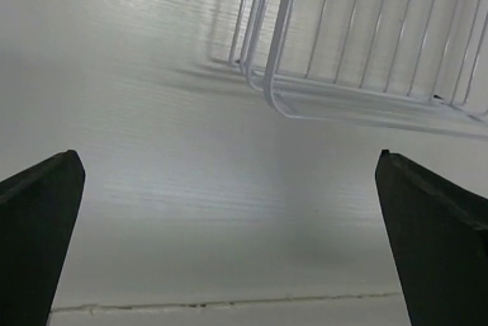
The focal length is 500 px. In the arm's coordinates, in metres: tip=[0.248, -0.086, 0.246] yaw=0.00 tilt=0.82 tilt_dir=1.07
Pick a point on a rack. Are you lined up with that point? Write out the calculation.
Rack: pixel (394, 10)
Spot straight below the gripper: (87, 73)
Offset right in the picture ≈ 0.287 m
Offset up in the picture ≈ 0.042 m
Picture right, in the arm's axes = (cos(yaw), sin(yaw)) = (cos(0.00), sin(0.00)) = (1.000, 0.000)
Picture up, in the arm's axes = (-sin(yaw), cos(yaw)) = (0.000, 1.000)
Move = offset right · picture right + offset up · picture up = 0.287 · (1.000, 0.000) + 0.042 · (0.000, 1.000) = (0.287, 0.042) m
Target = tip + move = (0.248, -0.086) + (0.287, 0.042) = (0.535, -0.044) m
Length of the move = √(0.287² + 0.042²) = 0.290 m
Lined up (within 0.02 m)? 0.290 ≥ 0.02, so no
